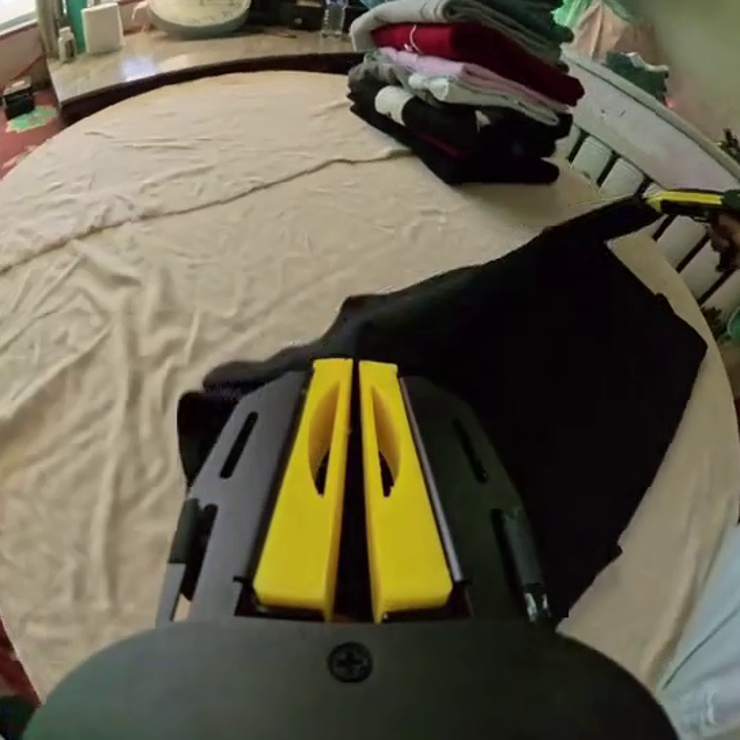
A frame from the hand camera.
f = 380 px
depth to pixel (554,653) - 1.8 inches
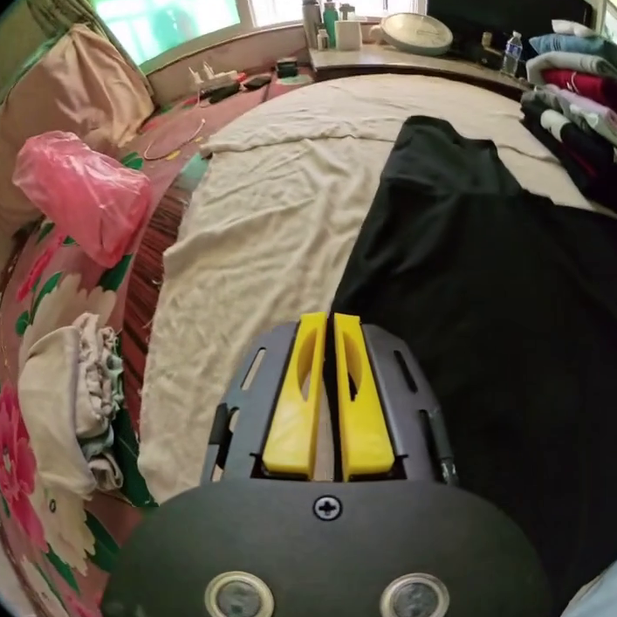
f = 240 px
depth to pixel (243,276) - 9.4 inches
